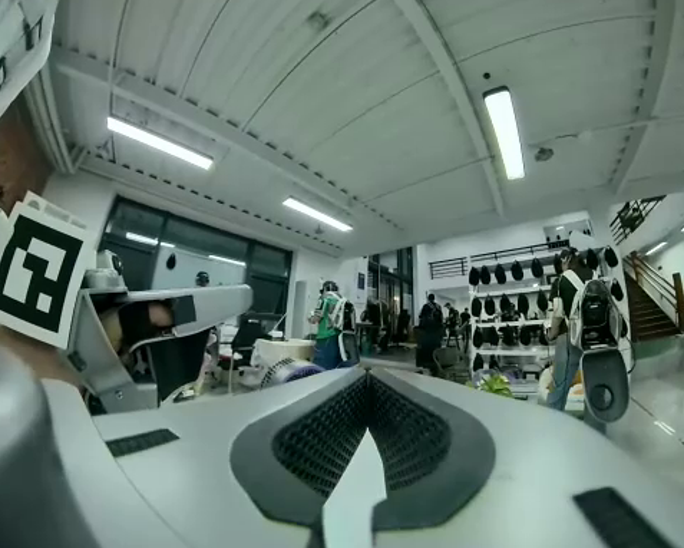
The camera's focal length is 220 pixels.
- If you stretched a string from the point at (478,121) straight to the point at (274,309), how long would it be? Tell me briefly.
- Estimated: 4.4 m.
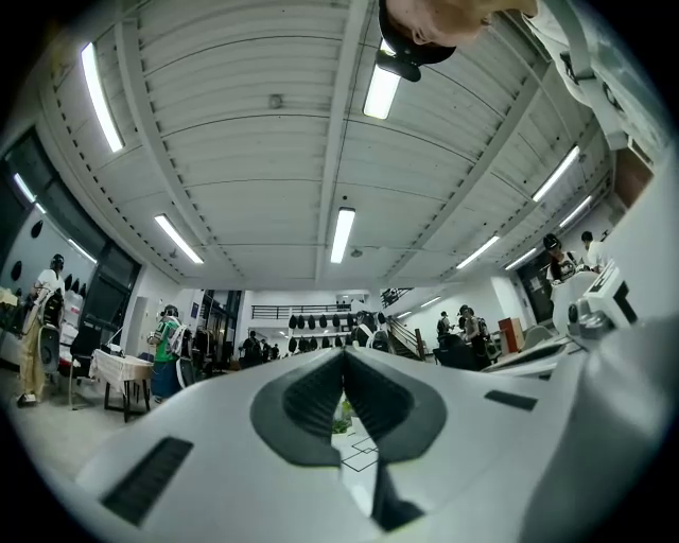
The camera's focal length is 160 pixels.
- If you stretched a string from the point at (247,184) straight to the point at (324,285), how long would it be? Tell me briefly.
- Estimated: 2.9 m.
